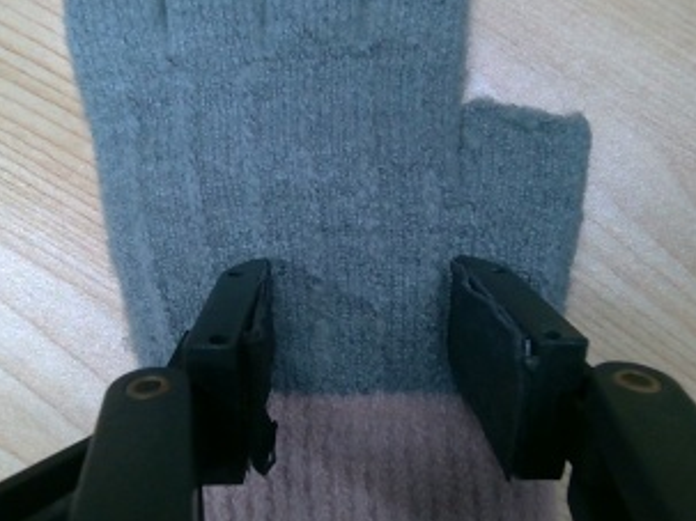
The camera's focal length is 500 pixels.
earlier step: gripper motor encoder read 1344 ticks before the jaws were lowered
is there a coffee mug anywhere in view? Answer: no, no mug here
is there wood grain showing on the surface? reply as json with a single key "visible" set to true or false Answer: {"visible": true}
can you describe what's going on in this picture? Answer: a knitted item that looks like a glove lies on a pale wood-grain surface, with a blue-grey main part and a ribbed pinkish-purple section below it. two black gripper jaws reach in from the bottom corners, one on each side of the knit.
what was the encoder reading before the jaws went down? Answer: 1344 ticks
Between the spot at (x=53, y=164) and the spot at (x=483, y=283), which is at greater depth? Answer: spot at (x=53, y=164)
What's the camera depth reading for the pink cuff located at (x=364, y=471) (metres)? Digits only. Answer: 0.096
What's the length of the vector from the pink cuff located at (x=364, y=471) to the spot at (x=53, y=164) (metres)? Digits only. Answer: 0.097
